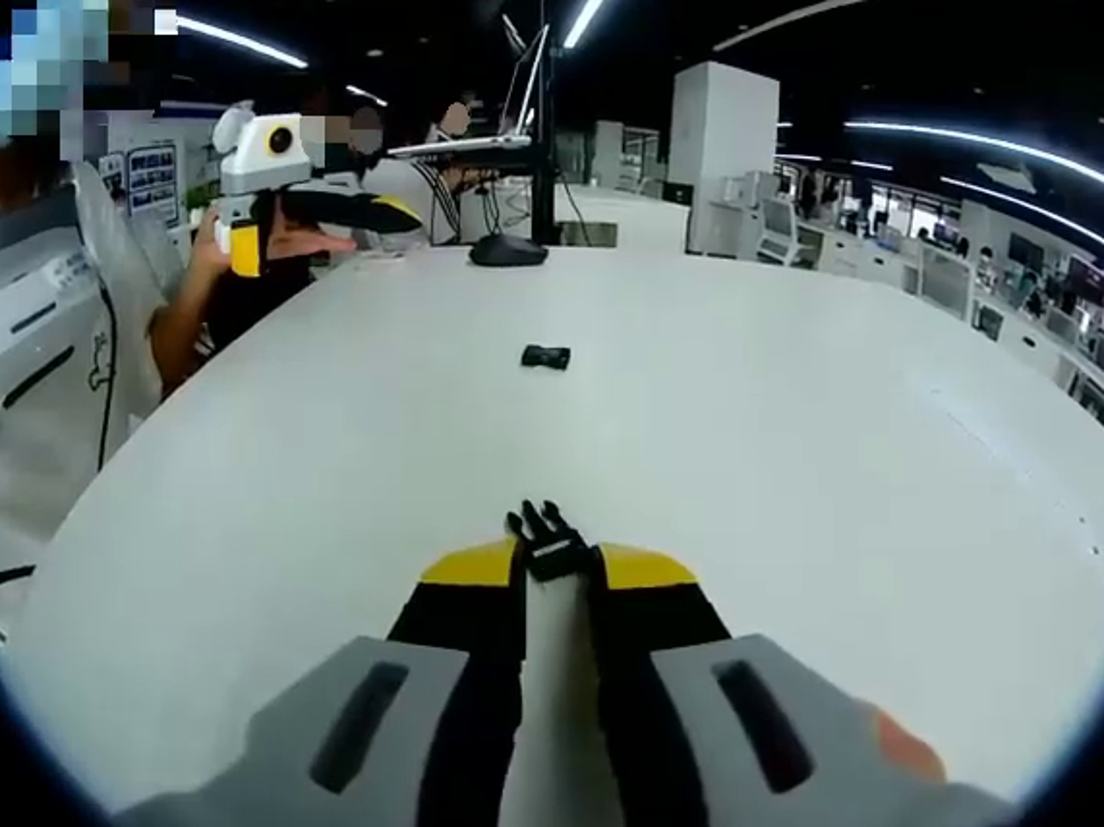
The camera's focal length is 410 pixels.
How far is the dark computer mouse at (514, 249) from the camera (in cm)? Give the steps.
Actual size ≈ 9.4 cm
Endpoints: (472, 249), (544, 249)
Apparent size = 544 - 472 = 72 px
Depth = focal length · actual size / apparent size = 410 · 9.4 / 72 = 53.5 cm
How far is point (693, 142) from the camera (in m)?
4.195
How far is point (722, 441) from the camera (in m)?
0.197
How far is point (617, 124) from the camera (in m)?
4.814
